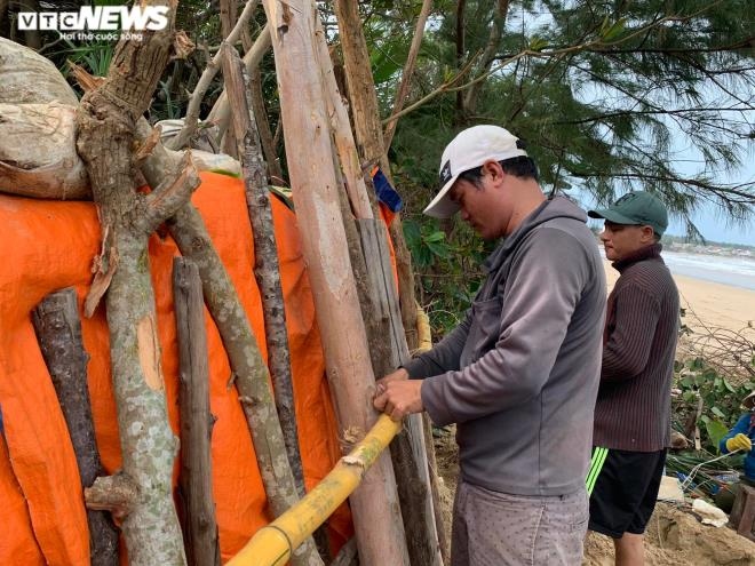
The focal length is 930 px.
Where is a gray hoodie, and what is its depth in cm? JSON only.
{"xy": [525, 359], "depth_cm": 189.8}
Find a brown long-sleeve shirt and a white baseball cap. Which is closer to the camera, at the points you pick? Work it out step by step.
Brown long-sleeve shirt: at (638, 356), depth ≈ 263.8 cm
White baseball cap: at (470, 159), depth ≈ 206.4 cm
Compare the depths: 206.4 < 263.8
Answer: white baseball cap
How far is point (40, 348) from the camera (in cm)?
171.3
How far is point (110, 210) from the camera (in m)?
1.771
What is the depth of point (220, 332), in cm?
190.2
